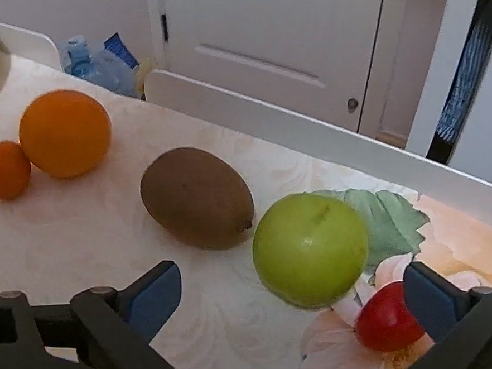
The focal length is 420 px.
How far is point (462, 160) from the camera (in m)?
0.29
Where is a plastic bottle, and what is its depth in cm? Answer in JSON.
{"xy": [83, 61], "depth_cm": 92.3}
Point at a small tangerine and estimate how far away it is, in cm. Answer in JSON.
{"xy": [6, 169], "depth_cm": 21.2}
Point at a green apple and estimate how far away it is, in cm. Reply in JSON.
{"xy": [310, 249], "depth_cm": 17.0}
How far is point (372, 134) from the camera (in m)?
1.32
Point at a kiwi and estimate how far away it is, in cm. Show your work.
Location: (197, 206)
Edges: (169, 233), (230, 165)
Size in the image = √((230 − 169)² + (233 − 165)²) = 91 px
True size ≈ 4.7 cm
Depth = focal length × true size ÷ size in the image = 420 × 4.7 ÷ 91 = 21.7 cm
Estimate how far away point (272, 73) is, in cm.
135.0
